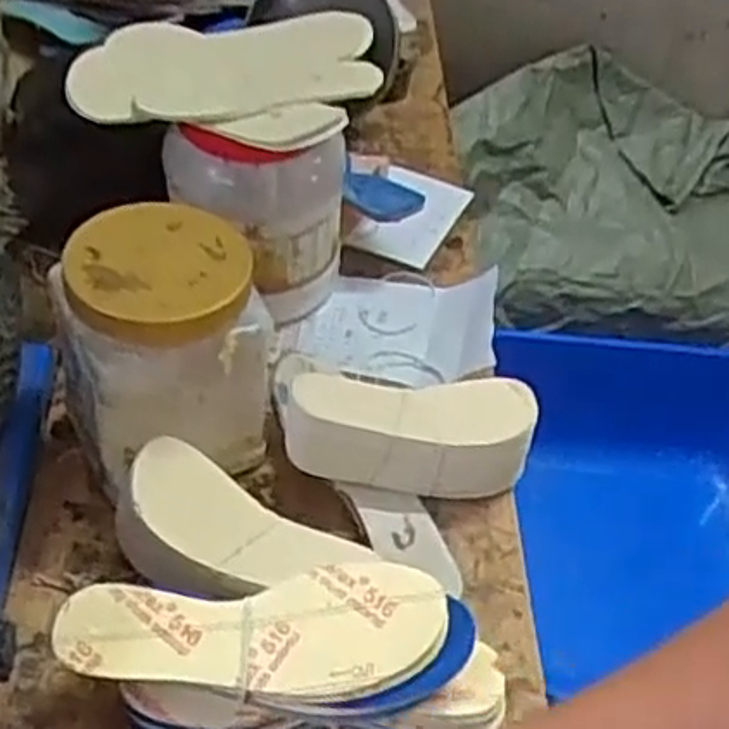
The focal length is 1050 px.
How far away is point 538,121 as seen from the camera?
1492mm

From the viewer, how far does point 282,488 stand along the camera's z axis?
75.8 cm

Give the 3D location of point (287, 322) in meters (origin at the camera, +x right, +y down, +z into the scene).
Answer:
(-0.064, -0.035, 0.876)

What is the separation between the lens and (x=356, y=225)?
94.4cm

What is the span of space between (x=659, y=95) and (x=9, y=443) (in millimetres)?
1239

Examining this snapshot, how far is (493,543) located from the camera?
74.9 cm

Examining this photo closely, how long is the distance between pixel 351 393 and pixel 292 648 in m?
0.209

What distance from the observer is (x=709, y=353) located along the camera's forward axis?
155.5 centimetres

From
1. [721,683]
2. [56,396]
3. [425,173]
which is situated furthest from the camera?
[425,173]

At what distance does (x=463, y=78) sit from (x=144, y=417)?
109.5cm

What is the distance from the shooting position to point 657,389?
1.552 metres

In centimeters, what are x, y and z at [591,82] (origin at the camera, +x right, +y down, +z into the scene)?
(32.1, -39.9, 153.2)

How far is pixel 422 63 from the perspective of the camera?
46.99 inches

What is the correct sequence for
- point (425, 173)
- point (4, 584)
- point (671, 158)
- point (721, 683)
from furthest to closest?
point (671, 158)
point (425, 173)
point (4, 584)
point (721, 683)

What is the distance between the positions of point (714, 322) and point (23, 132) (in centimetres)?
103.1

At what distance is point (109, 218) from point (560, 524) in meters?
1.018

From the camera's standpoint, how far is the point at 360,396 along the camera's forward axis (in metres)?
0.731

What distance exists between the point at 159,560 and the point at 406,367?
0.290 metres

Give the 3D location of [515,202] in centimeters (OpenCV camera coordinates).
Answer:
(20.8, -22.2, 147.9)

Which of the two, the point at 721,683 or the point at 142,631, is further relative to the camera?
the point at 142,631

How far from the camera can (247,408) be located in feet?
2.378

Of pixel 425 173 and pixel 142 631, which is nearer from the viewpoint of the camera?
pixel 142 631

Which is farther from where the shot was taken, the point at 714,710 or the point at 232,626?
the point at 232,626
